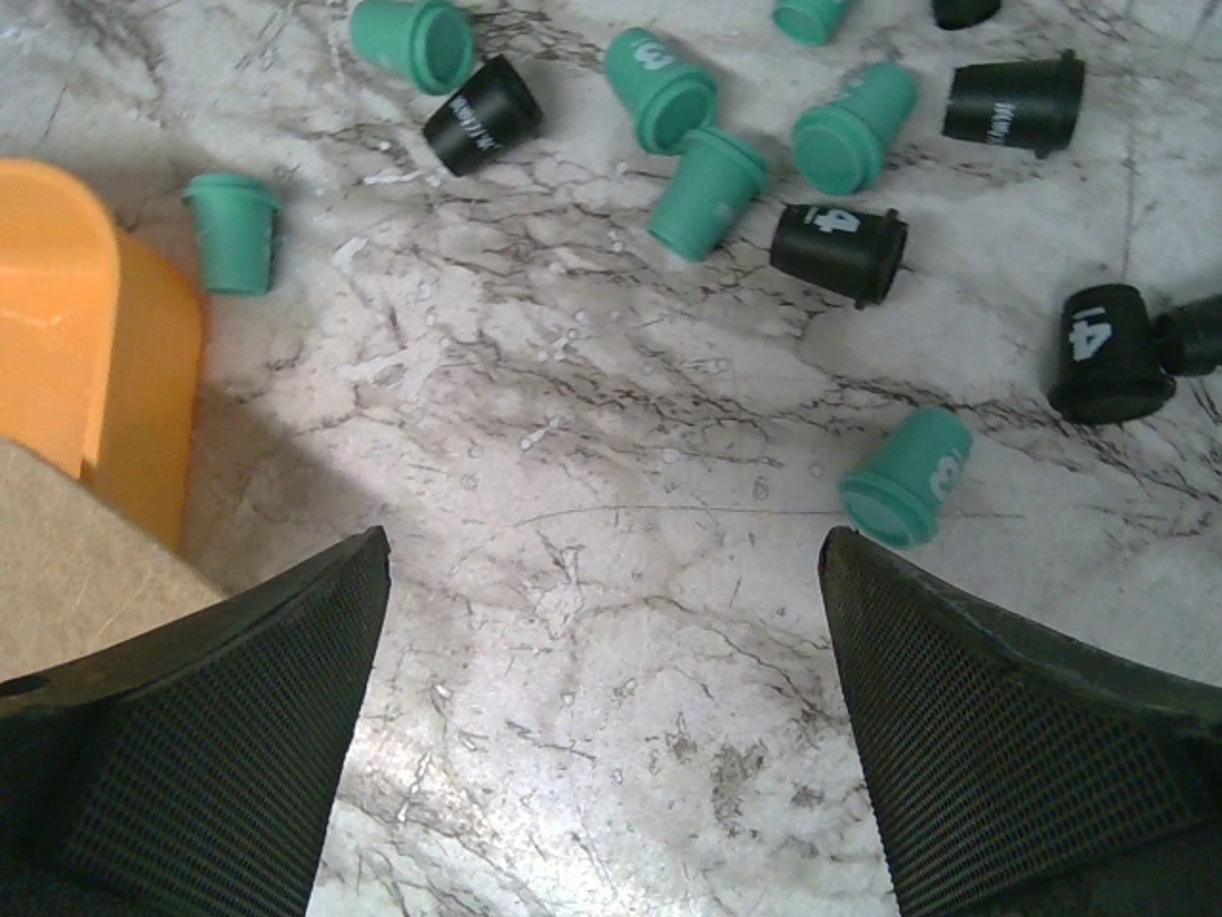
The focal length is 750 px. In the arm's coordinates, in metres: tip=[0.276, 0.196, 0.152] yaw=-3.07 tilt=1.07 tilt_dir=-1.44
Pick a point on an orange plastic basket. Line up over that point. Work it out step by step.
Orange plastic basket: at (73, 392)
Spot straight below the gripper: (645, 579)
Gap right in the picture ~ -0.244 m
Gap up in the picture ~ 0.081 m
Picture right, in the arm's axes = (cos(yaw), sin(yaw)) = (cos(-3.07), sin(-3.07)) = (-0.997, -0.072)
Picture up, in the arm's axes = (-sin(yaw), cos(yaw)) = (0.072, -0.997)
Move = gap right * picture right + gap up * picture up = -0.244 * (-0.997, -0.072) + 0.081 * (0.072, -0.997) = (0.249, -0.063) m
Target = tip + move = (0.276, 0.196) + (0.249, -0.063) = (0.525, 0.133) m
Distance to move = sqrt(0.249**2 + (-0.063)**2) = 0.257 m
Lined up before moving (within 0.02 m)? 0.257 >= 0.02, so no
